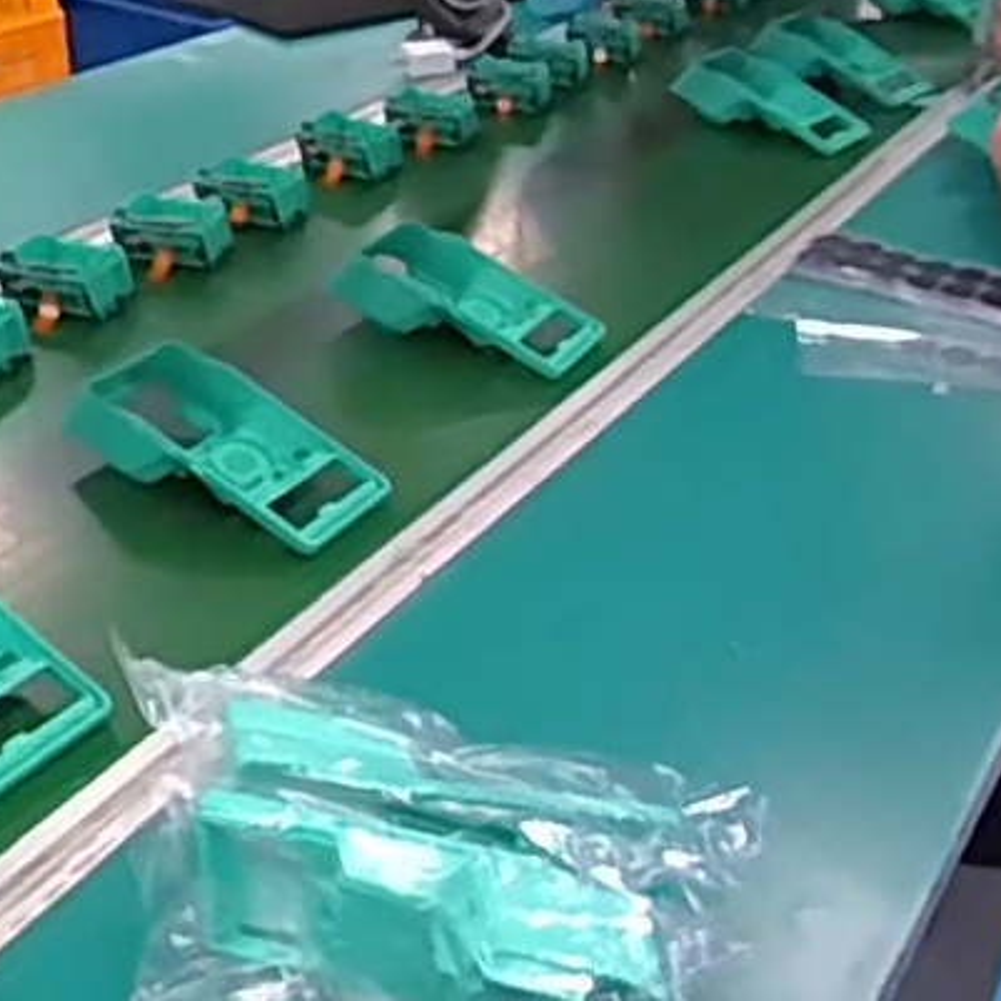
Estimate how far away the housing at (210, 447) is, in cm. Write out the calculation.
Edges: (93, 379), (365, 515)
Actual size: about 17.5 cm
Size in pixels = sqrt((365 - 93)^2 + (515 - 379)^2) = 304 px
Focal length: about 1520 px
Distance = focal length * actual size / size in pixels = 1520 * 17.5 / 304 = 87.5 cm
